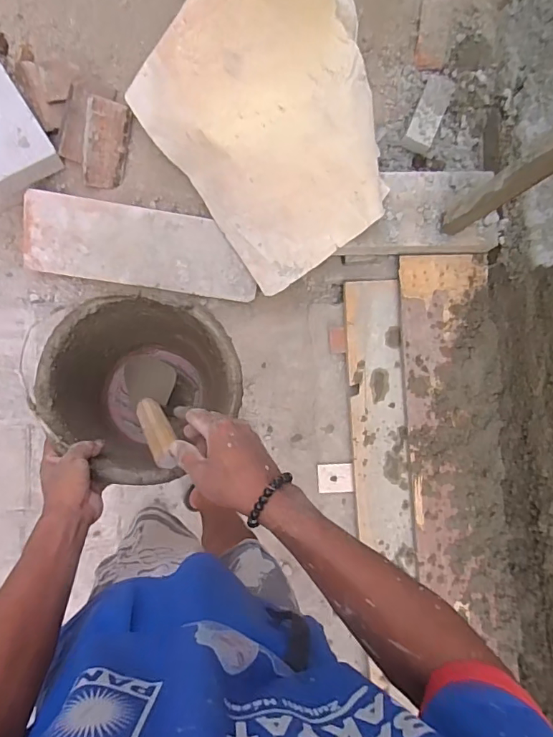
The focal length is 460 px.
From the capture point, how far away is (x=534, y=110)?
1.074 meters

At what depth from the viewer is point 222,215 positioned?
109.8cm

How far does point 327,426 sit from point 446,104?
88.5 cm

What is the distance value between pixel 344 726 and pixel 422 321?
3.339 feet

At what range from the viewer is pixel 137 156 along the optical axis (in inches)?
42.83

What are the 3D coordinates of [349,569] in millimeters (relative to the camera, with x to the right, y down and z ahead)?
(61, 167, 390)

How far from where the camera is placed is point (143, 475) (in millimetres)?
559

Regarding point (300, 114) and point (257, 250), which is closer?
point (300, 114)

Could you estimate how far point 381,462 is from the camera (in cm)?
119.9

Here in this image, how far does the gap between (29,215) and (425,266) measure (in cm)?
97.0

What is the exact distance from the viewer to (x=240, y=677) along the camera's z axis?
0.329 meters

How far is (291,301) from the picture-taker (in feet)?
4.127

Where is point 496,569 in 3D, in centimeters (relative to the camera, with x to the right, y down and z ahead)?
(53.9, 49.2, 115.2)

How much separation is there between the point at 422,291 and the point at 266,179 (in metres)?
0.479

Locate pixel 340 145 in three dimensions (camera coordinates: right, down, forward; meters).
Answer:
(0.143, -0.502, 1.037)

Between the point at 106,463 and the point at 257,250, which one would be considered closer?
the point at 106,463

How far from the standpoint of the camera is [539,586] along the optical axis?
1084 mm

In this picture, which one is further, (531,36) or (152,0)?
(531,36)

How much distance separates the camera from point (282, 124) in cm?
101.3

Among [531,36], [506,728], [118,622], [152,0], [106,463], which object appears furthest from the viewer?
[531,36]

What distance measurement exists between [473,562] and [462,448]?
28.0 cm

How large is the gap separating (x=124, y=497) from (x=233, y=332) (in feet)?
1.672

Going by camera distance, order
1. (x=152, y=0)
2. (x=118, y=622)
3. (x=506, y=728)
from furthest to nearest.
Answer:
(x=152, y=0)
(x=118, y=622)
(x=506, y=728)
